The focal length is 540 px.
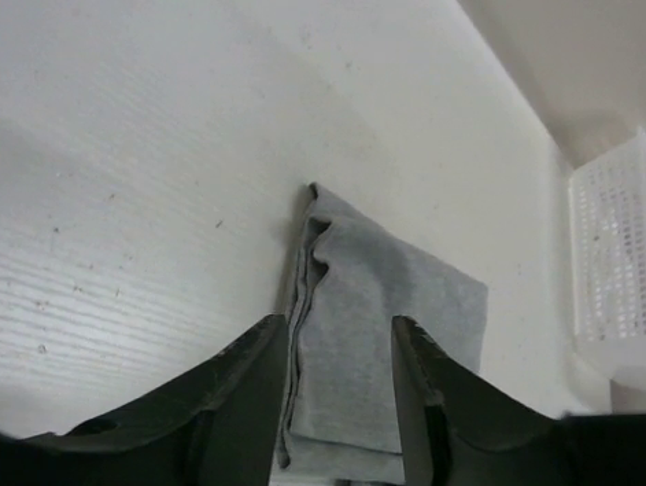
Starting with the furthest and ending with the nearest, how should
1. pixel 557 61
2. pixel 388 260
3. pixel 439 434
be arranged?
pixel 557 61 → pixel 388 260 → pixel 439 434

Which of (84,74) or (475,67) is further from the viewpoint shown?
(475,67)

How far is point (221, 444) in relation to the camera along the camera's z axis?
8.3 cm

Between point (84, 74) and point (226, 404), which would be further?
point (84, 74)

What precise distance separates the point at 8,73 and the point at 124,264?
83mm

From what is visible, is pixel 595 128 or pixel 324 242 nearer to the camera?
pixel 324 242

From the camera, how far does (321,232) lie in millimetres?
310

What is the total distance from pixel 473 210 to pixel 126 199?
34.5cm

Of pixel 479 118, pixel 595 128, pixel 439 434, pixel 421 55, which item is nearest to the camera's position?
pixel 439 434

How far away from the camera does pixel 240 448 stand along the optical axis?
95 millimetres

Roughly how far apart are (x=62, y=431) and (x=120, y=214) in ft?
0.293

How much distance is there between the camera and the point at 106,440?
65mm

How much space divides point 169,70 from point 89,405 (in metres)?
0.158

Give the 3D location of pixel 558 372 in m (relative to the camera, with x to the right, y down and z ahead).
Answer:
(0.273, 0.150, 0.596)

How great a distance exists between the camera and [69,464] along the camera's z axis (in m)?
0.043

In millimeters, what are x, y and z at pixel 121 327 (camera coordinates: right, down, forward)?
(-83, 35, 224)

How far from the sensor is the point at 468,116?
0.526 m

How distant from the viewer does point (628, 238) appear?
25.35 inches

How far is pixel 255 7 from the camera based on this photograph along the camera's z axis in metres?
0.322

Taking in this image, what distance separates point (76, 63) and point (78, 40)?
1.1 cm

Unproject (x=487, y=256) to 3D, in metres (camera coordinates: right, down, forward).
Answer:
(0.157, 0.013, 0.501)

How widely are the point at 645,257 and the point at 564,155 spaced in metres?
0.205

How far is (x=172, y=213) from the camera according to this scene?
9.94 inches
